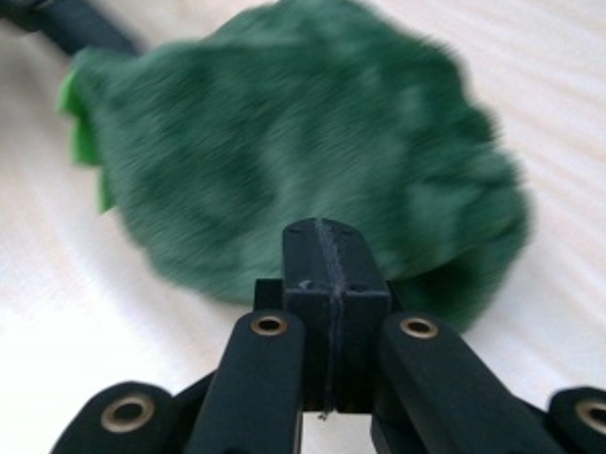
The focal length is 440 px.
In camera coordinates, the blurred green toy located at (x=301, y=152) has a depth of 14 cm.
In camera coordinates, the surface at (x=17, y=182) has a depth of 21 cm.
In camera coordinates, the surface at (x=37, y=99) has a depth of 24 cm.
